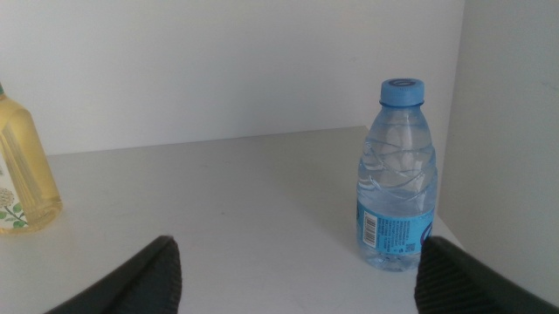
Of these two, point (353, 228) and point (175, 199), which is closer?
point (353, 228)

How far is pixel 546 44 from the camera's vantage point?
44.0 cm

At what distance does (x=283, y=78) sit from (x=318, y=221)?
0.269m

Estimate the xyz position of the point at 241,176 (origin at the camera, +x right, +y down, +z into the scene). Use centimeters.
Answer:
(-5.0, 2.7, 52.3)

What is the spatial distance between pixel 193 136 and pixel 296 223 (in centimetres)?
29.0

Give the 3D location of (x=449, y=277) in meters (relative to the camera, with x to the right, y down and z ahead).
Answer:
(0.042, 0.030, 0.098)

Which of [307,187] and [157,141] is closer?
[307,187]

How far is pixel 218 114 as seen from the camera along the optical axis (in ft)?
2.056

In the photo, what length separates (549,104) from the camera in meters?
0.446

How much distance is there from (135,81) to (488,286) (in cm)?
58.2

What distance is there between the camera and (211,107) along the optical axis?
620 mm

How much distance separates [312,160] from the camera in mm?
557

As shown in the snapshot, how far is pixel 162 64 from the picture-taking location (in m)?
0.580

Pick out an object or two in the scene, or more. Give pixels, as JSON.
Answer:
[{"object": "water bottle", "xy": [396, 179]}]

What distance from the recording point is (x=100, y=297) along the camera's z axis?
80 mm

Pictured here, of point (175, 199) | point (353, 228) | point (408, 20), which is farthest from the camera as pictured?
point (408, 20)

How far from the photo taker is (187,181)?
51.8 cm

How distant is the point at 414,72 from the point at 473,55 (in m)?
0.086
